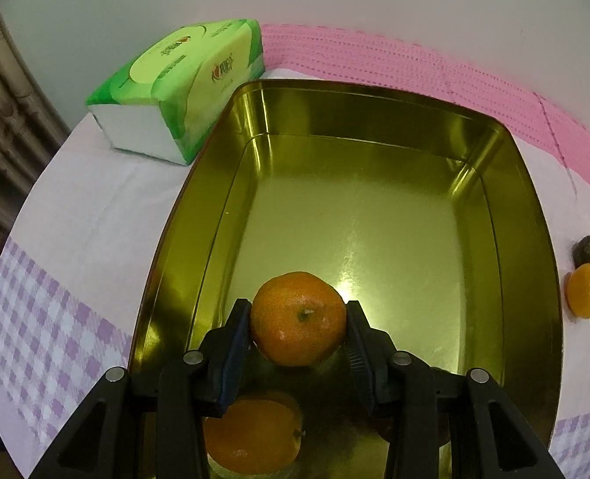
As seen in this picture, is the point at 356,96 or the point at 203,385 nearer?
the point at 203,385

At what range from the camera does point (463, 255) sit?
139 millimetres

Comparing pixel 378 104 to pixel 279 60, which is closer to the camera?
pixel 378 104

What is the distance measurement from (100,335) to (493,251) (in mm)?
251

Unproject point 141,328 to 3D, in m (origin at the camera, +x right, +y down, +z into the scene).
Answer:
(-0.057, 0.033, 0.084)

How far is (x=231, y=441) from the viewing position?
0.260 feet

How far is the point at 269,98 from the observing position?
0.501 ft

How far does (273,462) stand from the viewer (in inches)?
3.05

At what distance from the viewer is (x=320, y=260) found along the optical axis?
0.466 ft

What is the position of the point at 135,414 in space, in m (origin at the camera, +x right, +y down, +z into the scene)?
(-0.047, 0.052, 0.057)

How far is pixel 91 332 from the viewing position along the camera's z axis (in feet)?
0.409

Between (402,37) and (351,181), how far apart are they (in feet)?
0.874

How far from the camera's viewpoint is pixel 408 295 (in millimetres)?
131

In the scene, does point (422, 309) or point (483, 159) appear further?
point (483, 159)

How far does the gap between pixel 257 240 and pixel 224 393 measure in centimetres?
9.2

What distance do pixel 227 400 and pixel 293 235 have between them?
97 millimetres

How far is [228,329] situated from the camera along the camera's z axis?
0.090 m
